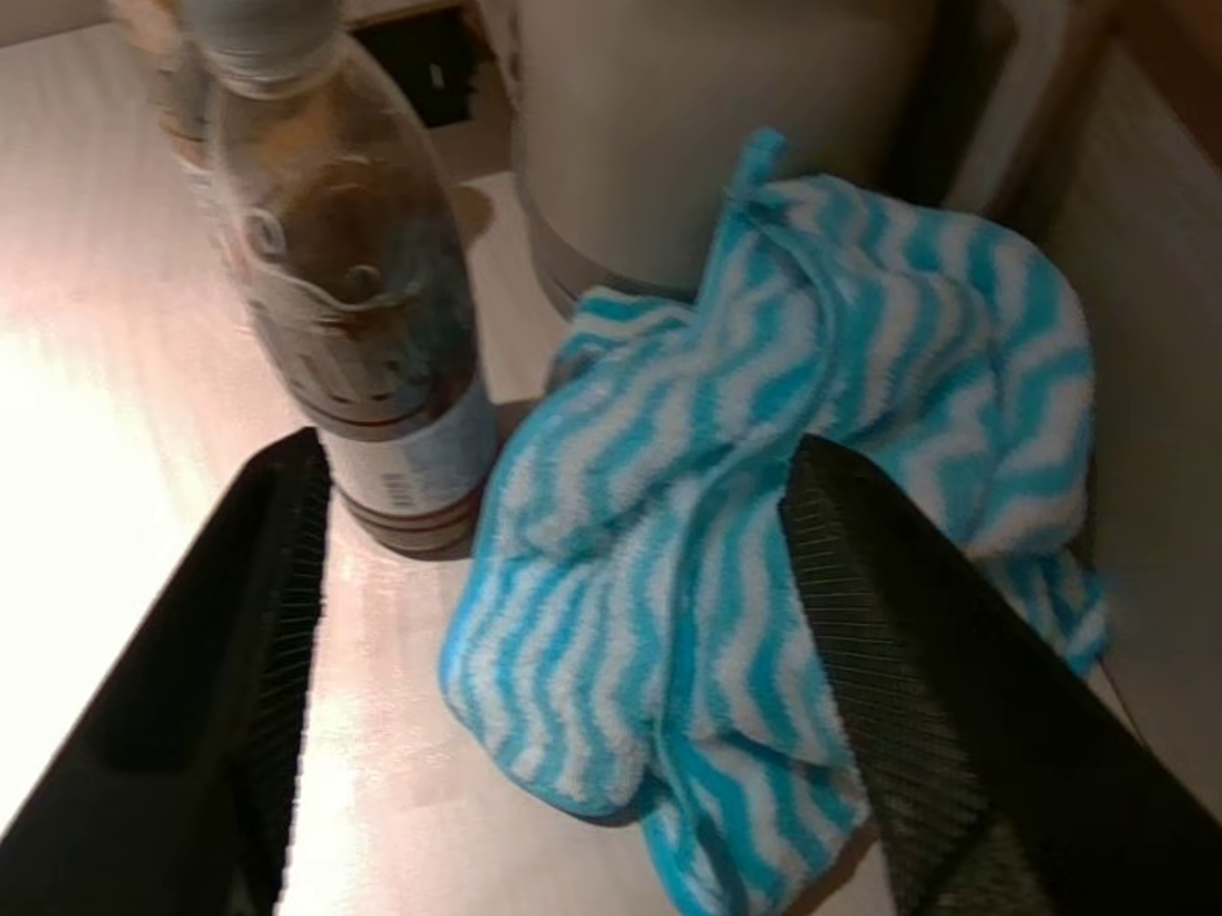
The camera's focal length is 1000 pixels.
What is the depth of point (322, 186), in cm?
23.2
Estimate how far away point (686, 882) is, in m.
0.314
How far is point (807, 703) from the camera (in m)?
0.254
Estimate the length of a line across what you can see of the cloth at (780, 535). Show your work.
Real size ~ 22.2 cm
Opposite edges: (520, 784), (1057, 272)
Size in the image = sqrt((1057 - 520)**2 + (784 - 272)**2) = 742 px
